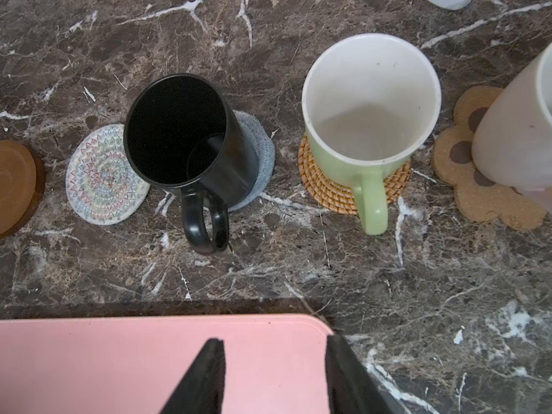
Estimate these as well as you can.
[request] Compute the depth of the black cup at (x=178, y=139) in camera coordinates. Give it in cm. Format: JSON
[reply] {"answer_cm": 26.1}
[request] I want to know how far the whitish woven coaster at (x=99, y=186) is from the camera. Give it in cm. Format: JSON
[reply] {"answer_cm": 31.0}
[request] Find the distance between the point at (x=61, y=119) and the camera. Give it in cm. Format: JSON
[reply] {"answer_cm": 33.9}
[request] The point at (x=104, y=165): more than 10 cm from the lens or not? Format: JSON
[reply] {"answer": true}
